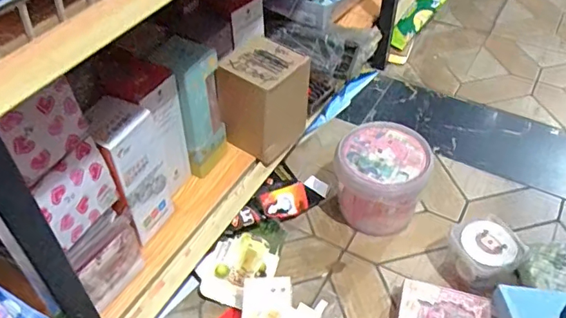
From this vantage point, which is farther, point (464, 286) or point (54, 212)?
point (464, 286)

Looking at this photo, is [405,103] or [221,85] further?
[405,103]

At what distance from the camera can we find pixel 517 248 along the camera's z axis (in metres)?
0.743

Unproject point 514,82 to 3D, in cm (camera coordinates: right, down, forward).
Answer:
(51.6, -17.0, 112.9)

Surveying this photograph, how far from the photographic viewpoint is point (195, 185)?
778 mm

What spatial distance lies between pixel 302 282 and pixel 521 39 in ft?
2.798

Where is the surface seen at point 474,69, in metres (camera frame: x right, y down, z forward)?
(0.439, -0.207, 1.162)

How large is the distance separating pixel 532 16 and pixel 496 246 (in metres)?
0.793

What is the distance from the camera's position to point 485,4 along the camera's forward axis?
132.8 centimetres

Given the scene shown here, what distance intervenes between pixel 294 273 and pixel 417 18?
0.713m

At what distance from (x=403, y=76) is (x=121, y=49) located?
0.699m

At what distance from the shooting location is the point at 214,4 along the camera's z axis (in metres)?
0.713

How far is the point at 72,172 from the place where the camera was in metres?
0.546

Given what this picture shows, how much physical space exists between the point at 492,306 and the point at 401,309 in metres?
0.126

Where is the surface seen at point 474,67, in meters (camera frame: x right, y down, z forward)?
(0.441, -0.212, 1.167)

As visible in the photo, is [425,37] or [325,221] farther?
[425,37]

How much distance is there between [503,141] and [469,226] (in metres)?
0.310

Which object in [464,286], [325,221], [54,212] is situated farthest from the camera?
[325,221]

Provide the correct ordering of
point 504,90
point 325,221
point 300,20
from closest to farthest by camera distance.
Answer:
1. point 325,221
2. point 300,20
3. point 504,90

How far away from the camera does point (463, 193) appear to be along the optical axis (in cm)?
91.4

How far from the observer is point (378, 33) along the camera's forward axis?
40.63 inches

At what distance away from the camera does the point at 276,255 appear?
32.62 inches

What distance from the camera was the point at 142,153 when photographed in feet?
2.049
